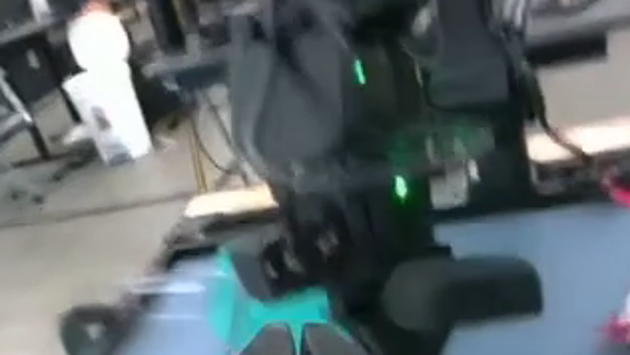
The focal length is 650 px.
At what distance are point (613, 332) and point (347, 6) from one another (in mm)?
281

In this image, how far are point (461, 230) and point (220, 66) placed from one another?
610 mm

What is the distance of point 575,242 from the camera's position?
0.573 metres

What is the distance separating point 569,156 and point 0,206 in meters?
4.120

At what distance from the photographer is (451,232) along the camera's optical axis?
0.643 metres

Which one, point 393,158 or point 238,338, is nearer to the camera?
point 393,158

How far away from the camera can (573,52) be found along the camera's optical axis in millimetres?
992

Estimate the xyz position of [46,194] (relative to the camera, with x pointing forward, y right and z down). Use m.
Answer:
(4.097, -1.775, 0.108)

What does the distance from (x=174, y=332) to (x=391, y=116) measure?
0.377m

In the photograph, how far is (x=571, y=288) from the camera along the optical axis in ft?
1.692

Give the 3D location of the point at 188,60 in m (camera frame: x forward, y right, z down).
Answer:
(1.145, -0.226, -0.205)

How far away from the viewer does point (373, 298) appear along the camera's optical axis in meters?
0.340

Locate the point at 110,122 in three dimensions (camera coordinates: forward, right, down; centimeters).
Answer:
(407.5, -131.9, -35.2)

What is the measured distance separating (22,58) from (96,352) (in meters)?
4.077

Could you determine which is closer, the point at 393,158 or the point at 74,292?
the point at 393,158

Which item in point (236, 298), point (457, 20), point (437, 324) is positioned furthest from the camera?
point (457, 20)

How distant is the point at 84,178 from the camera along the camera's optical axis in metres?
4.169

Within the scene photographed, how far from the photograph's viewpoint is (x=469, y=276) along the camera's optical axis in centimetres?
28.4

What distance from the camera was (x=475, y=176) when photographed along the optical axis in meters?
0.657

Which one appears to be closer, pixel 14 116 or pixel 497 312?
pixel 497 312

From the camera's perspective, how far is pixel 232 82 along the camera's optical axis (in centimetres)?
29.9

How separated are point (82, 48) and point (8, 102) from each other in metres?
0.562

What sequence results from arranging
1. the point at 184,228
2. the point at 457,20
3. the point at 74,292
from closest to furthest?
the point at 457,20, the point at 184,228, the point at 74,292
